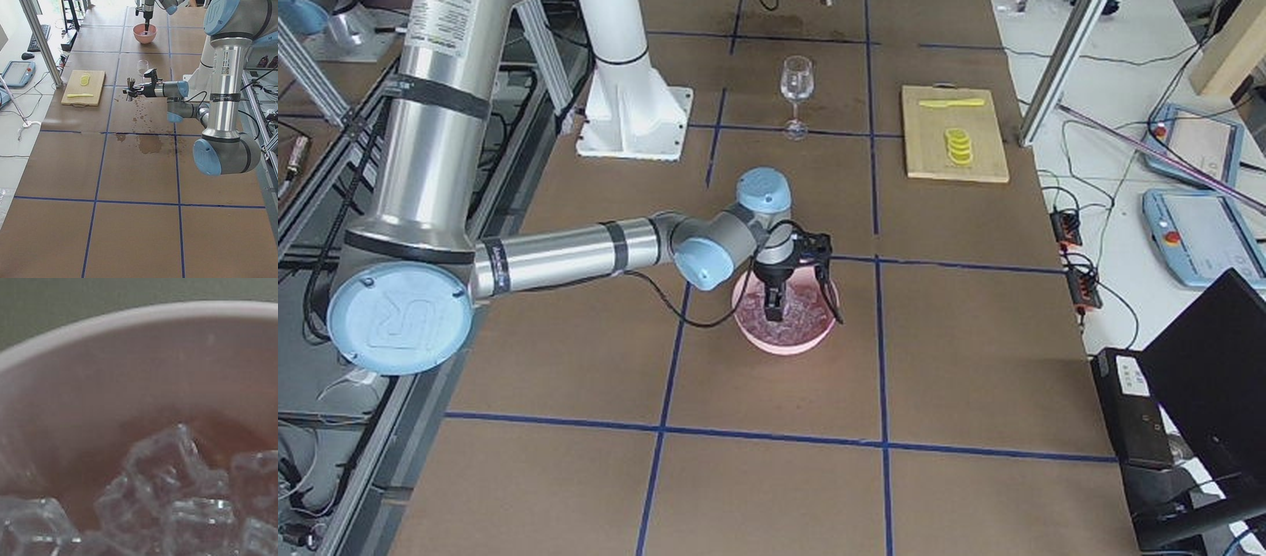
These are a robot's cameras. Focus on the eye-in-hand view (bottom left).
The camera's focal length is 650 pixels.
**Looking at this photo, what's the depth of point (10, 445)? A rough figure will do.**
16 centimeters

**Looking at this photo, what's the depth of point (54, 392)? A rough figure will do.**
15 centimeters

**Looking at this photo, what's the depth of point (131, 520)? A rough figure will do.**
19 centimeters

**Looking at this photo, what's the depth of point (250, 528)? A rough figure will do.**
19 centimeters

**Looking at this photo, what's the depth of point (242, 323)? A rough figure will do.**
14 centimeters

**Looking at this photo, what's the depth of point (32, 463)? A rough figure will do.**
18 centimeters

